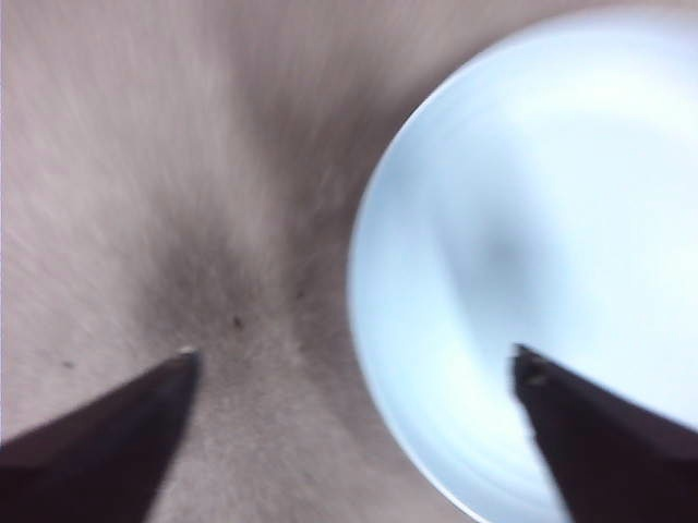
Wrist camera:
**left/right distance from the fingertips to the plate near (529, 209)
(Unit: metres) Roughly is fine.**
0.07 m to the right.

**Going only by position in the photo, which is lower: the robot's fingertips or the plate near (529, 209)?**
The robot's fingertips.

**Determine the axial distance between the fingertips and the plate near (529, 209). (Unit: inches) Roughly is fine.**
~4 in.

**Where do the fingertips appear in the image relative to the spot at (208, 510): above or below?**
Above.

